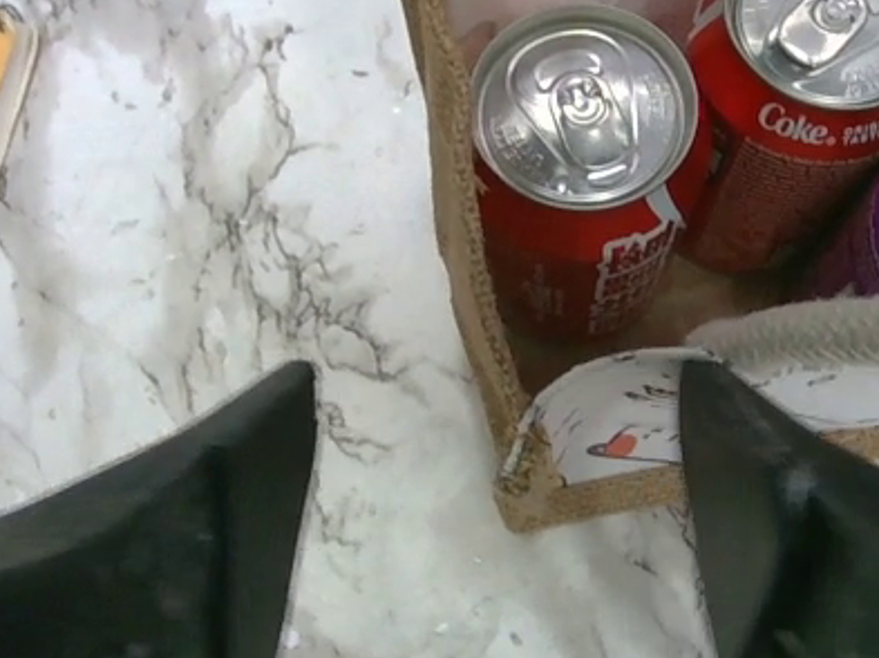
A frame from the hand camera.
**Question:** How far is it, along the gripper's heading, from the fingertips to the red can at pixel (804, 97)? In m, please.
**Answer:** Approximately 0.079 meters.

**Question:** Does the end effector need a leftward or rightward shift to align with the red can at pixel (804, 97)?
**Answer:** Right, as far as I can tell.

